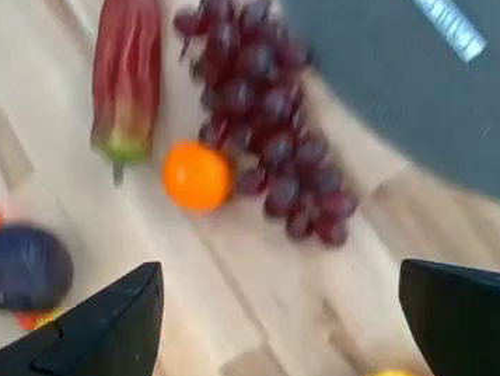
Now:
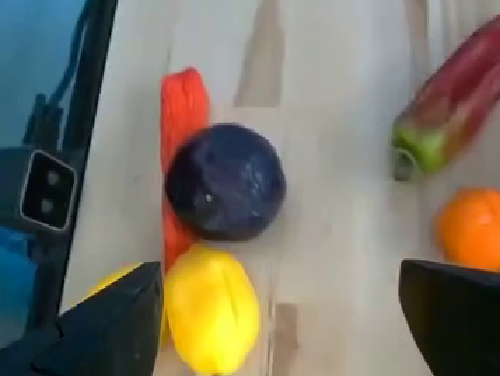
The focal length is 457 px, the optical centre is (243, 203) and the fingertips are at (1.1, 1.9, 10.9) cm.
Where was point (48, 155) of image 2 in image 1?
out of view
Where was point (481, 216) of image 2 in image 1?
[177, 175]
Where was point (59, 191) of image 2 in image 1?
out of view
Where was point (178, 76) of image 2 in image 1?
out of view
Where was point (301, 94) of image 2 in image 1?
[42, 150]
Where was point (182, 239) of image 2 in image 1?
[27, 319]
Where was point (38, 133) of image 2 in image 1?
out of view
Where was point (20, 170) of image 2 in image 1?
out of view
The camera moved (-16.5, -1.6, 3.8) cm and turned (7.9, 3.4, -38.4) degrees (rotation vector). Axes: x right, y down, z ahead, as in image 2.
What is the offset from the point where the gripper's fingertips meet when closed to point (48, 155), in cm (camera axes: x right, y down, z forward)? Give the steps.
Match in image 1: out of view, so can't triangulate
Depth by eye: about 27.3 cm
Right of the camera = (x - centre x) * depth / focal length = (48 - 243) * 27.3 / 457 = -11.6 cm
Down from the camera = (y - centre y) * depth / focal length = (155 - 203) * 27.3 / 457 = -2.9 cm
From the fingertips = (right, down, depth) - fingertips = (-11.6, -2.9, 27.3) - (1.1, 1.9, 10.9) = (-12.7, -4.8, 16.4) cm
Is that point where the fingertips would close? no
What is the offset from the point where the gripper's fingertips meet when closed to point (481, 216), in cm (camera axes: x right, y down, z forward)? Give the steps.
Match in image 1: (177, 175)
Lens distortion: small
Without the rotation = (177, 175) rotated by (-7.9, -3.4, 38.4) degrees = (163, 190)
Shift in x = 163 - 481 = -318 px
Pixels from centre = 163 - 243 = -80 px
Depth = (focal length * move right - pixels from centre * move ahead) / shift = (457 * (-16.5) - (-80) * 3.8) / (-318) = (-7540.5 - (-304)) / (-318) = -7236.5 / (-318) = 22.8 cm
Right of the camera = (x - centre x) * depth / focal length = (481 - 243) * 22.8 / 457 = 11.9 cm
Down from the camera = (y - centre y) * depth / focal length = (216 - 203) * 22.8 / 457 = 0.6 cm
From the fingertips = (right, down, depth) - fingertips = (11.9, 0.6, 22.8) - (1.1, 1.9, 10.9) = (10.8, -1.3, 11.9) cm
Is that point where the fingertips would close? no
